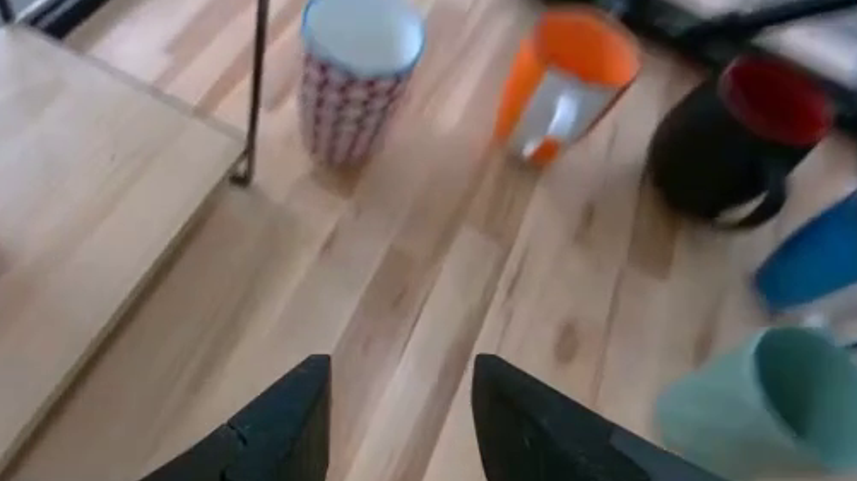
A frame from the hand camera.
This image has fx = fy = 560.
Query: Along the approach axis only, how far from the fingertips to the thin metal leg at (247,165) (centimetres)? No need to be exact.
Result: Around 31 centimetres to go.
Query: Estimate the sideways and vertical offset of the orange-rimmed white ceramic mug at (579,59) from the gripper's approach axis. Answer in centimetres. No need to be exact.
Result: It's 16 centimetres right and 7 centimetres up in the gripper's frame.
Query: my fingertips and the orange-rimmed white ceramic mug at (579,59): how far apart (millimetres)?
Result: Looks like 420 millimetres.
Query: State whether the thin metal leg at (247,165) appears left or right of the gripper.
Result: Left!
